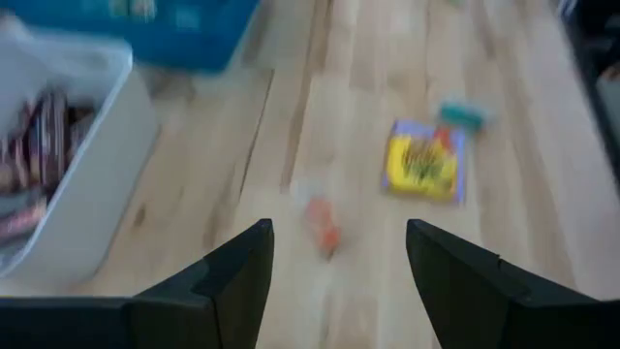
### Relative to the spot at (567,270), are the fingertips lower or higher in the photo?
In the photo, the fingertips appear higher than the spot at (567,270).

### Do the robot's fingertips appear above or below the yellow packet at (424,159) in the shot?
In the shot, the robot's fingertips are below the yellow packet at (424,159).

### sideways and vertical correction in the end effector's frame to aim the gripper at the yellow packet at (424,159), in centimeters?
The alignment correction needed for the yellow packet at (424,159) in gripper coordinates is 9.8 centimeters right and 3.2 centimeters down.

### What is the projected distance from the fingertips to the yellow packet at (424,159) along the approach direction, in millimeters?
195 millimeters along the approach axis.

